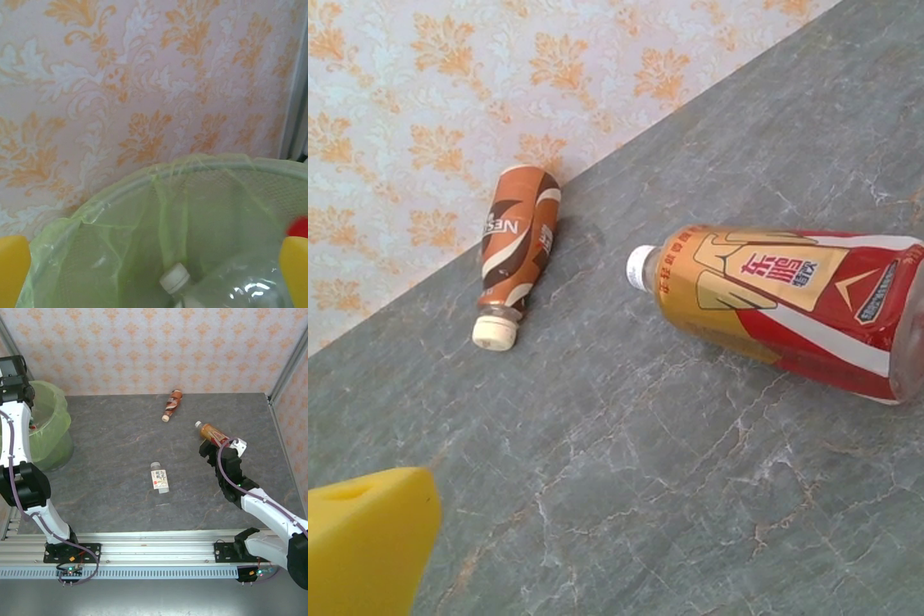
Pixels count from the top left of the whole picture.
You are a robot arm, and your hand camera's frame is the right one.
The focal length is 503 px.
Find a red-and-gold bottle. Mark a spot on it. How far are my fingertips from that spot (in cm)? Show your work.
Where the fingertips would meet: at (687, 492), depth ≈ 9.3 cm
Red-and-gold bottle: at (796, 308), depth ≈ 22.1 cm
Ahead = object depth - fingertip depth = 22.1 - 9.3 = 12.8 cm
Right of the fingertips ≈ 4.9 cm
Down from the fingertips ≈ -3.3 cm
Distance = sqrt(ahead^2 + right^2 + down^2) = sqrt(12.8^2 + 4.9^2 + (-3.3)^2) = 14.1 cm
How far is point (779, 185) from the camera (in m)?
0.366
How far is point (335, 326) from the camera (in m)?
0.583
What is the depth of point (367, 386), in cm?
48.6
